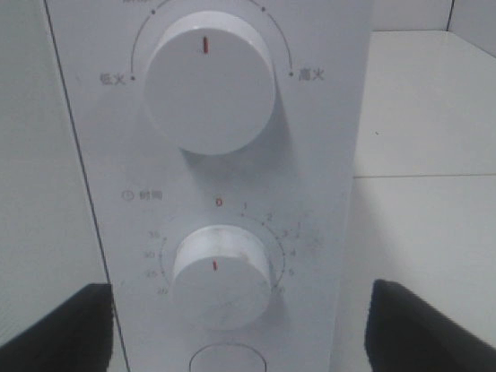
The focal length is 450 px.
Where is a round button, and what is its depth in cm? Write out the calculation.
Position in the image: (227, 368)
Edges: (189, 370), (265, 370)
Apparent size = 265 - 189 = 76 px
True size ~ 3.5 cm
Distance from the camera = focal length * true size / apparent size = 450 * 3.5 / 76 = 20.7 cm
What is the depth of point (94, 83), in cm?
13.7
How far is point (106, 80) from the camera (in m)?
0.137
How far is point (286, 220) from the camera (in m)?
0.162
